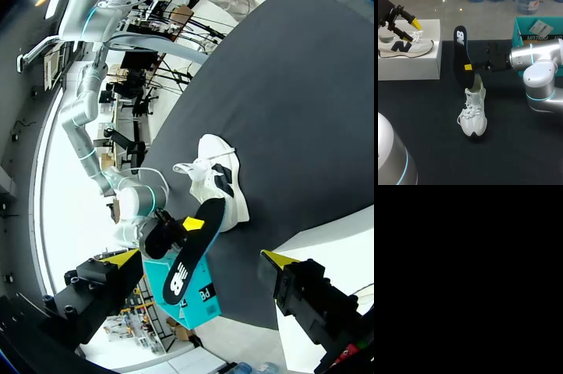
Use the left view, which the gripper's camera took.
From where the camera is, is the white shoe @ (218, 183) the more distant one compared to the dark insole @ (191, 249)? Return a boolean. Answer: true
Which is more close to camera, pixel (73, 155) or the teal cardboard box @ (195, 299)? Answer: Pretty sure it's the teal cardboard box @ (195, 299).
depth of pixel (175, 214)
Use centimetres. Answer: The camera is 77.9 cm from pixel (175, 214).
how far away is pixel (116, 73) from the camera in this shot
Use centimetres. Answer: I'd estimate 278.7 cm.
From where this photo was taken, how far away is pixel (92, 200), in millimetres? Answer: Somewhere near 3009 mm.
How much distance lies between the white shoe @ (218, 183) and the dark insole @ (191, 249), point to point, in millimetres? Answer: About 186 mm apart.
